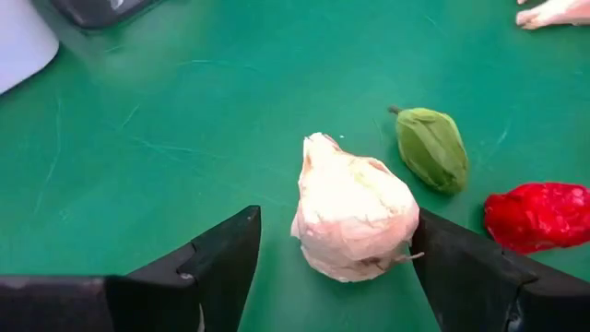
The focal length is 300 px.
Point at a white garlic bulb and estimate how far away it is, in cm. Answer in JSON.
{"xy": [352, 211], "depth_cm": 8.5}
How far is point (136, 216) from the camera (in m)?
0.13
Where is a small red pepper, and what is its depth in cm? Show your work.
Location: (539, 214)
Edge pixels: (536, 183), (536, 252)
Size in the image = 252 - 183 = 69 px
Real size ~ 2.5 cm
Depth = focal length * real size / size in the image = 300 * 2.5 / 69 = 10.9 cm
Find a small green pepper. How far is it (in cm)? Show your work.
Location: (432, 148)
Edge pixels: (422, 108), (441, 192)
Size in the image = sqrt((441 - 422)**2 + (192 - 108)**2) = 86 px
Real size ~ 3.6 cm
Depth = focal length * real size / size in the image = 300 * 3.6 / 86 = 12.6 cm
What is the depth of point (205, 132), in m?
0.15
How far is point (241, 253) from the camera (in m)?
0.09
